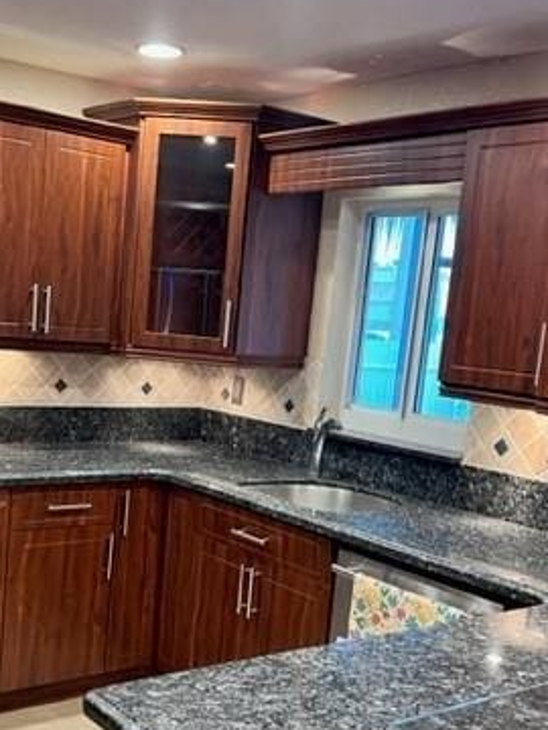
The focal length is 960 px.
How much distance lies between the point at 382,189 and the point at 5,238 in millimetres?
1403

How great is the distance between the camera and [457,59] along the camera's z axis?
3415mm

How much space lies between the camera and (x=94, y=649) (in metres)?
3.49

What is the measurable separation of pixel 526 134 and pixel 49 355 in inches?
80.1

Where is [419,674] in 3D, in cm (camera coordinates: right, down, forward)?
(26, 55, 170)

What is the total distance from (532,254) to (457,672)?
1475 mm

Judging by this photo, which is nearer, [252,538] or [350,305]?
[252,538]

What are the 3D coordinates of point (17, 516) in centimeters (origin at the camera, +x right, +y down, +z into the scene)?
(-89, 52, 324)

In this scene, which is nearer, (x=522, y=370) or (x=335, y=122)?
(x=522, y=370)

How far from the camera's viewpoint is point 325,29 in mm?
3110

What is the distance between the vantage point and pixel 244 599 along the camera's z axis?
10.6 feet

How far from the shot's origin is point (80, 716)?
3380 millimetres

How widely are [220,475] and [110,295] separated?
0.84 metres

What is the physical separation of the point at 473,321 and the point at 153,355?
54.0 inches

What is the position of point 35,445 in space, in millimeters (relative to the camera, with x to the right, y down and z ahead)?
(-976, 326, 3848)

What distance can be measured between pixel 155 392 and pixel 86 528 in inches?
38.5

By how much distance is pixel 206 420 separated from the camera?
4.36m

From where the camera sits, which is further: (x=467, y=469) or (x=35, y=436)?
(x=35, y=436)

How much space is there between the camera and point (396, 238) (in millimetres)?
3757

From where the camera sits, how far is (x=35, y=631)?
333cm

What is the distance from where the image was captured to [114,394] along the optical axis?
414 centimetres
